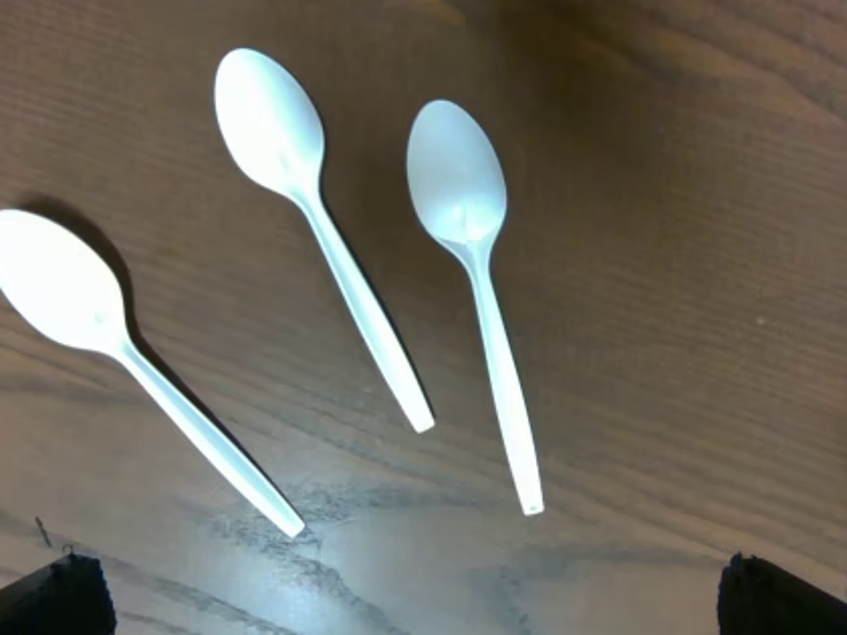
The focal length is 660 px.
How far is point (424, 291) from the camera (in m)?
0.26
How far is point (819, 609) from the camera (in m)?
0.07
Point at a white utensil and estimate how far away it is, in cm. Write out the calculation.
Location: (273, 136)
Opposite edges: (232, 51), (421, 430)
Size in the image = sqrt((421 - 232)^2 + (430 - 51)^2) = 424 px
True size: about 16.8 cm
Distance from the camera = focal length * true size / size in the image = 660 * 16.8 / 424 = 26.2 cm
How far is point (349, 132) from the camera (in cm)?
26.0
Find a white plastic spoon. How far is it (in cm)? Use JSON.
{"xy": [53, 277], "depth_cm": 25.6}
